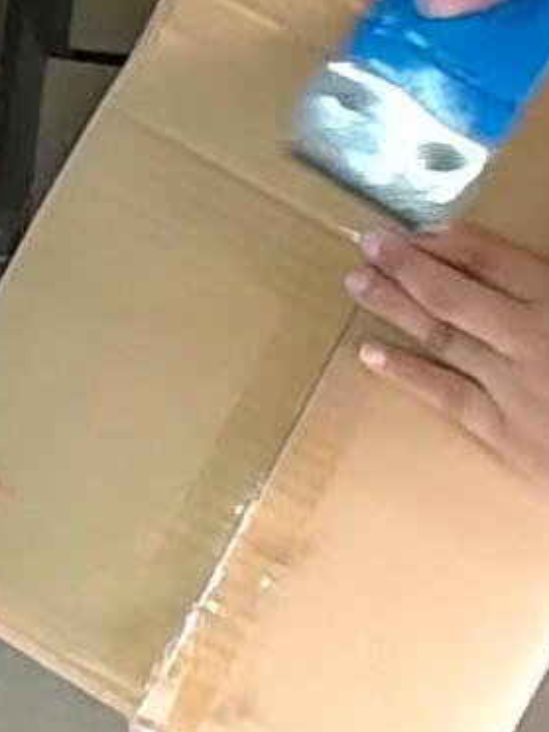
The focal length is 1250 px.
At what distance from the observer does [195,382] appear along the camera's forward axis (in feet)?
1.642

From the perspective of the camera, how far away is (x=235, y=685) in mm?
499

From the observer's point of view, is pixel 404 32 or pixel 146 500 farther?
pixel 146 500

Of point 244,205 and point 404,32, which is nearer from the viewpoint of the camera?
point 404,32

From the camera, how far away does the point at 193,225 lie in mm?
514

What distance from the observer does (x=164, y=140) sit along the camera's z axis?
51.4cm

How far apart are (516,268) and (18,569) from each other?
9.02 inches

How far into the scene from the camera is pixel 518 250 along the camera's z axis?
50.4 centimetres

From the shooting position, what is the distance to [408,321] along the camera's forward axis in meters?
0.507

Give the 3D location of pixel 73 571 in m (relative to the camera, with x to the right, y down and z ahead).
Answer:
(-0.079, 0.080, 0.494)

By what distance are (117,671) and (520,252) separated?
0.747 ft

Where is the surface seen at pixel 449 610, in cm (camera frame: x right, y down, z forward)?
(6.8, 9.6, 51.2)

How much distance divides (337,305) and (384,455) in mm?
63

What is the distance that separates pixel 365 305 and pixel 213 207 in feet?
0.245

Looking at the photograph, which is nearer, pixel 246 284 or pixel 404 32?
pixel 404 32

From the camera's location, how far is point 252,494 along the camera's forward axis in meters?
0.500

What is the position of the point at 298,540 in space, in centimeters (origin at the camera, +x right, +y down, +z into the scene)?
(0.9, 6.8, 50.4)

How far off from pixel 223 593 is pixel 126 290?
4.93 inches

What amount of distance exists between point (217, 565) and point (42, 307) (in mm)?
124

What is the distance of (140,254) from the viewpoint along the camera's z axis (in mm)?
507

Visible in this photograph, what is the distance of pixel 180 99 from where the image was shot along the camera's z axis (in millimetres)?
514
